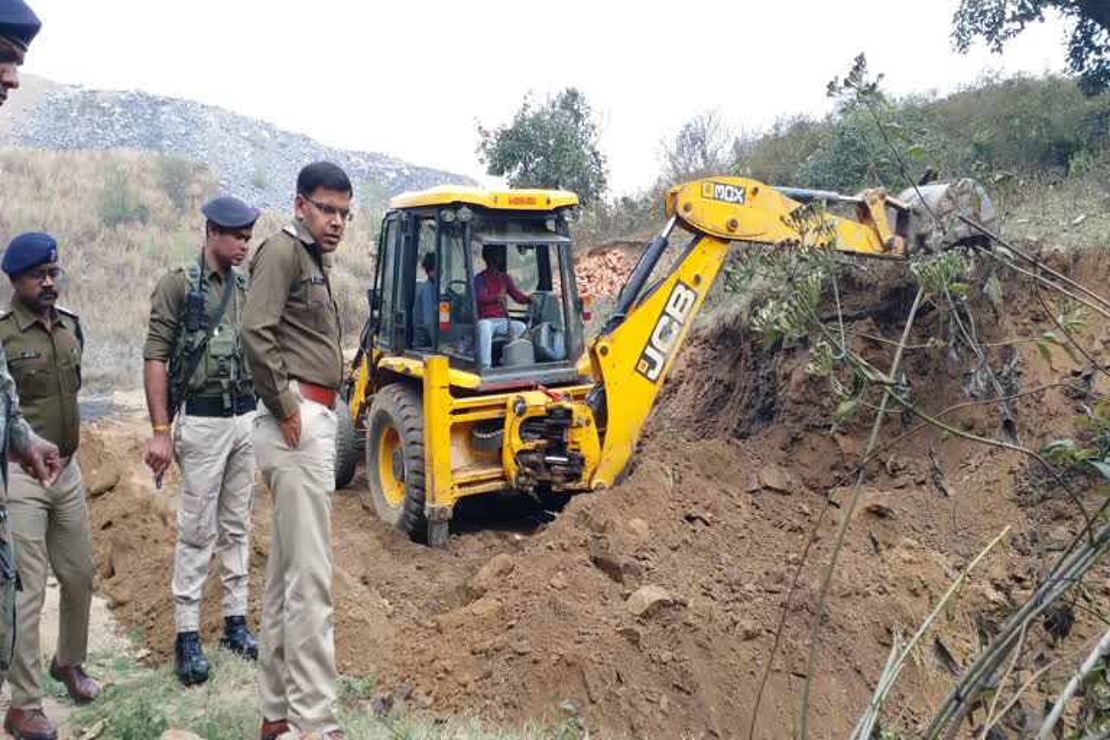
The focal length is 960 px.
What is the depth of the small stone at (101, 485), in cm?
702.0
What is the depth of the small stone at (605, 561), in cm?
520.3
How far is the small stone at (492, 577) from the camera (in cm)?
528.5
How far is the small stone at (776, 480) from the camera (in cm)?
643.0
